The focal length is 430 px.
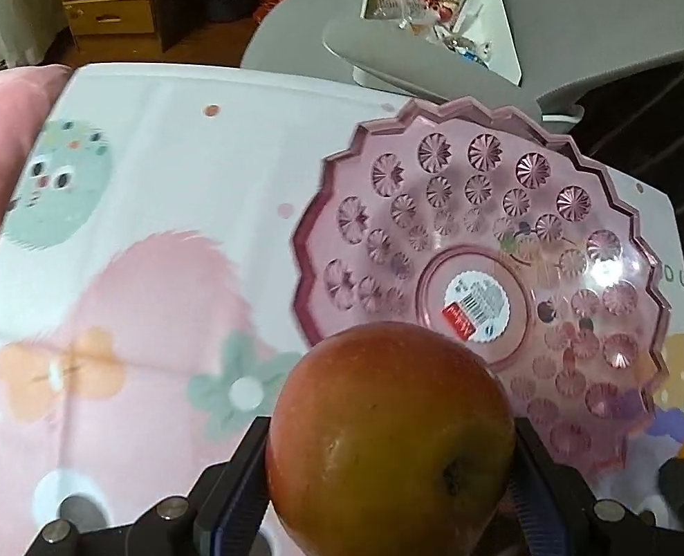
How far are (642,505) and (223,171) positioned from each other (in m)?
0.458

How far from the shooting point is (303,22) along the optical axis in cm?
64.9

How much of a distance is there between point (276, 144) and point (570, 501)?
311mm

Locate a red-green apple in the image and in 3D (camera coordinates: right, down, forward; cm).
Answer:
[389, 457], at (0.8, 3.1, 7.0)

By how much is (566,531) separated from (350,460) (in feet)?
0.135

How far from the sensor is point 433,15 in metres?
0.644

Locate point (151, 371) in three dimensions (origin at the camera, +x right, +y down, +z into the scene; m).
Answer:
(-0.125, 0.057, 0.254)

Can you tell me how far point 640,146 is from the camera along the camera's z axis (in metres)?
0.602

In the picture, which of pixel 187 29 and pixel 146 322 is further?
pixel 187 29

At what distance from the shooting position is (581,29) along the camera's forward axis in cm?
41.7

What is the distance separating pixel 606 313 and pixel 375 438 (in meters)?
0.295

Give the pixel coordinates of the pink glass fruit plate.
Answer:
[389,209]

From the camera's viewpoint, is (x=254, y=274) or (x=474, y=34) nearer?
(x=254, y=274)

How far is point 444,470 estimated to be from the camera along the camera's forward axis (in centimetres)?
7.2

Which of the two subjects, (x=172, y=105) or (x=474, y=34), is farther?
(x=474, y=34)

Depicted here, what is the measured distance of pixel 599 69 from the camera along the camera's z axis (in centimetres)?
37.2

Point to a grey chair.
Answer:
[609,7]

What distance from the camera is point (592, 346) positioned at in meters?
0.284

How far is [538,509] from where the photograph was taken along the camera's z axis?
7.1cm

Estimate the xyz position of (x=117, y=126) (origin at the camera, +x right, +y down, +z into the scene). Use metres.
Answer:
(-0.188, -0.129, 0.305)
